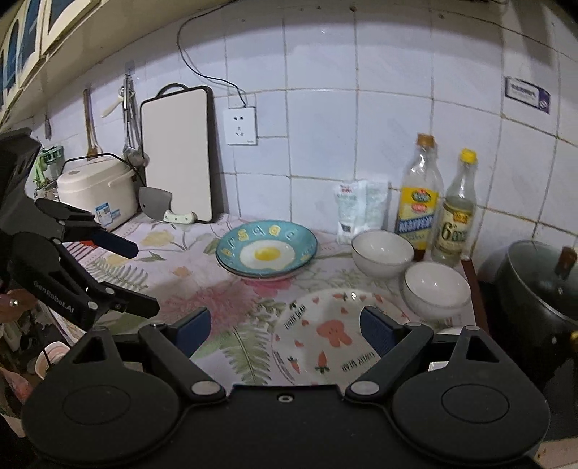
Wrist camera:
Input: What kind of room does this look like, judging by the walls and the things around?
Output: It looks like a kitchen with white tiled walls.
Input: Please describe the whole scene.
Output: A counter with a pinkish surface holds a blue-rimmed dish, a white cutting board, two white bowls and two bottles with yellow and red caps. A white appliance and hanging utensils are on the left, and a dark rounded pot or appliance is on the right. Black robotic parts fill much of the foreground and the left side.
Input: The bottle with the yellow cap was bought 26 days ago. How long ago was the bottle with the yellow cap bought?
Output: It was bought 26 days ago.
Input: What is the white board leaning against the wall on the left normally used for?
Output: It is normally used as a surface for cutting food.
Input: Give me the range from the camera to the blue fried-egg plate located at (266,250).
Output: 56.9 centimetres
